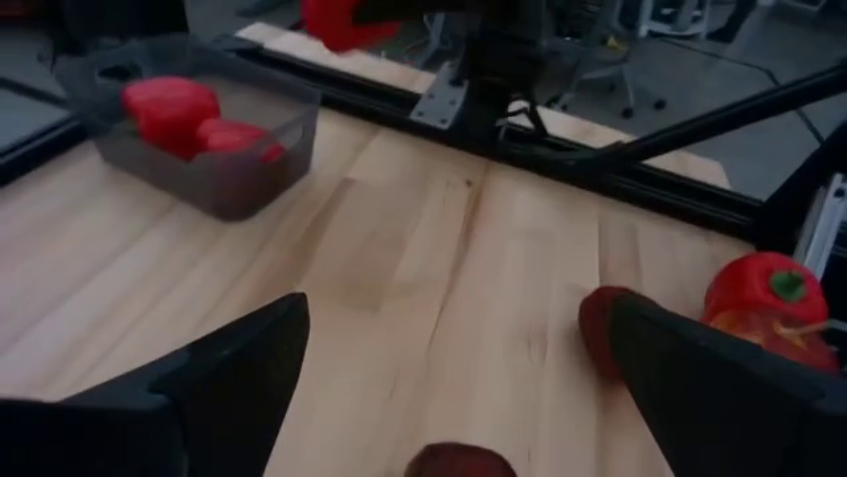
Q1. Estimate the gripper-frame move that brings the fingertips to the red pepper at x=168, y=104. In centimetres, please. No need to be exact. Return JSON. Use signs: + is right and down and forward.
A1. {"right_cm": -23, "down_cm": -4, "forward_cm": 29}

